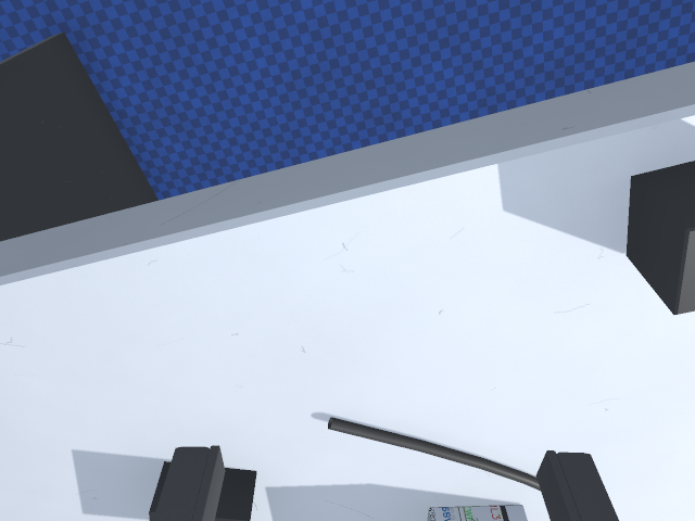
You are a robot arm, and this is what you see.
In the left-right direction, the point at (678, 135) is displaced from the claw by 7.8 centimeters right.
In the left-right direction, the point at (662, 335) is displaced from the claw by 10.1 centimeters right.
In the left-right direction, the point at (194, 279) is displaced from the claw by 5.5 centimeters left.
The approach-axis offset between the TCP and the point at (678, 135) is 5.9 centimeters.
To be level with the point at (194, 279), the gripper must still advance 5.6 centimeters.
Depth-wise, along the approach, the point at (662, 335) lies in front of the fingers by 5.9 centimeters.
